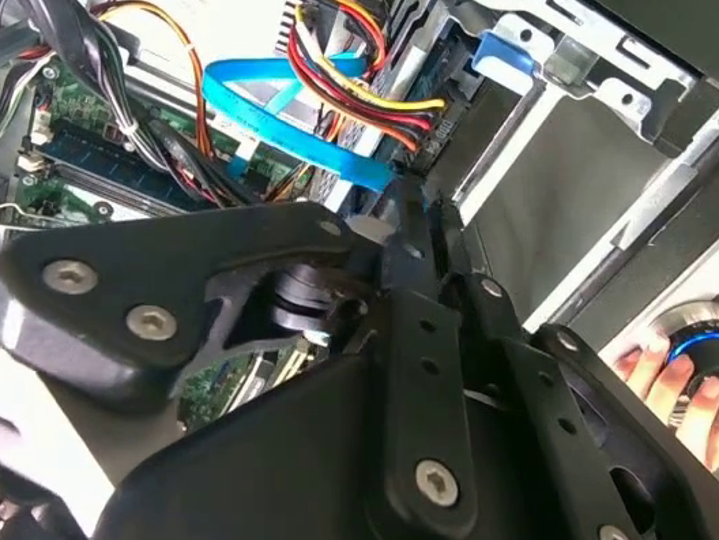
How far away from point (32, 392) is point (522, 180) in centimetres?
25.4

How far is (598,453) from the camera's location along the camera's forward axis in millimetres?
80

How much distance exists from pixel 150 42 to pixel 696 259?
0.276m

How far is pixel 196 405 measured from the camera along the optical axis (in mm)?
444

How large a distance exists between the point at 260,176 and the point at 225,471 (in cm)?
27.2

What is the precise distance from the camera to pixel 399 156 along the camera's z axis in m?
0.169

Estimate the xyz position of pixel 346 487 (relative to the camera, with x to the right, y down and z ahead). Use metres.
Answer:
(-0.002, 0.026, 0.067)

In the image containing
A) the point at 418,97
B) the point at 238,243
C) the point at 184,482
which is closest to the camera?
the point at 184,482

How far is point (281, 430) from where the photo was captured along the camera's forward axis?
0.232 ft

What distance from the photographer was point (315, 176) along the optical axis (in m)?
0.263

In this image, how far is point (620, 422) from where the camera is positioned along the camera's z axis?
0.102 metres

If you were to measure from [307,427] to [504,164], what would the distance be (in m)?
0.119

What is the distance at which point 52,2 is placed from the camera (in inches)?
6.63

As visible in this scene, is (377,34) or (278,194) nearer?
(377,34)

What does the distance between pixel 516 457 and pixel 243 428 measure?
0.139ft

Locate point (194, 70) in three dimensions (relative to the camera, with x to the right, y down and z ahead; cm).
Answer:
(-8.4, -10.2, 27.4)

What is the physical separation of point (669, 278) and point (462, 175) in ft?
0.240

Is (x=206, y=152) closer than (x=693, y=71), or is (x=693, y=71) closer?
(x=693, y=71)

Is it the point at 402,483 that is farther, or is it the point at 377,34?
the point at 377,34

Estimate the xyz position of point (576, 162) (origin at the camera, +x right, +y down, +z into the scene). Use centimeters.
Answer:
(9.7, -4.8, 23.4)

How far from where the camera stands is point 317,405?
0.251 ft

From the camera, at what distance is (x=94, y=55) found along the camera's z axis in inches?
8.37

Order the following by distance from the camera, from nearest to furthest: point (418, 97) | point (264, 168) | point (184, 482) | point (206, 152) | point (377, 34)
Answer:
point (184, 482), point (418, 97), point (377, 34), point (206, 152), point (264, 168)
